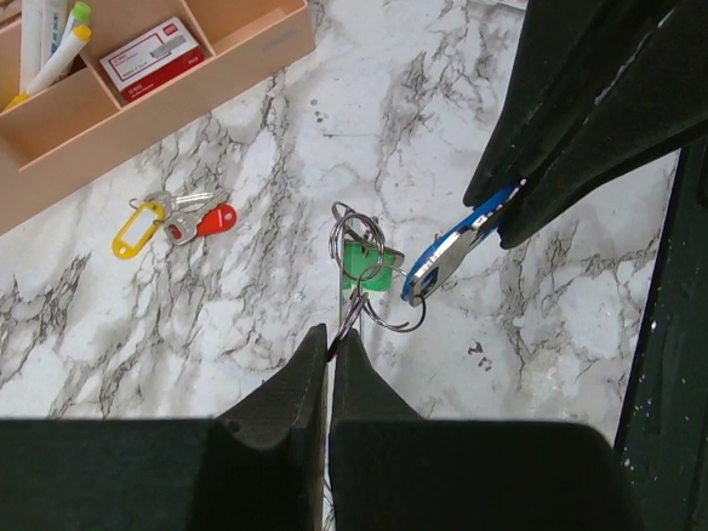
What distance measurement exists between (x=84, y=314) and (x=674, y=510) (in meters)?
0.391

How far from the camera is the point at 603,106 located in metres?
0.086

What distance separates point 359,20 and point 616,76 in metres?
0.377

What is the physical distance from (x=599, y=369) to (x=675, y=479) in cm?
7.1

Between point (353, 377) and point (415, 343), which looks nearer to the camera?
point (353, 377)

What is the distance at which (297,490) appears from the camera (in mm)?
58

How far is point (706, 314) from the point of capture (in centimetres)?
29.8

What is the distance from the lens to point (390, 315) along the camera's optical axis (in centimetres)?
31.4

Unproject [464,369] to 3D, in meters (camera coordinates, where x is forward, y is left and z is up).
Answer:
(0.298, -0.070, -0.066)

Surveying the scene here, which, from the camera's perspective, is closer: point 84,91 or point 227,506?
point 227,506

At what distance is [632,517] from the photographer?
0.098ft

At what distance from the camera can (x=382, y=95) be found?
1.254ft

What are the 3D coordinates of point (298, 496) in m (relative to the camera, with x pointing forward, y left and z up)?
(0.059, 0.007, -0.029)

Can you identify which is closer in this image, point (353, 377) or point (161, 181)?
point (353, 377)

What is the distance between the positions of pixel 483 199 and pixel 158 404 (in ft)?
0.861

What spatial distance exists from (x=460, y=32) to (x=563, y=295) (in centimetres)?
23.8

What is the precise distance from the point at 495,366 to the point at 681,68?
24.8cm

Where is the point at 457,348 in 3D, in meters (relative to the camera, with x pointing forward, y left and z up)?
(0.303, -0.066, -0.053)

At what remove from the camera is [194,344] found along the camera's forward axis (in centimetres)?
31.8

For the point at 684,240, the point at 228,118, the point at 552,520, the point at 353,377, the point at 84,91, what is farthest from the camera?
the point at 228,118

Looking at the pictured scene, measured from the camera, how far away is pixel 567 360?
0.294 m

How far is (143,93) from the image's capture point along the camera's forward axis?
0.364m

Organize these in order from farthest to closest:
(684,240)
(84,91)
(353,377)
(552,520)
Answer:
(84,91), (684,240), (353,377), (552,520)
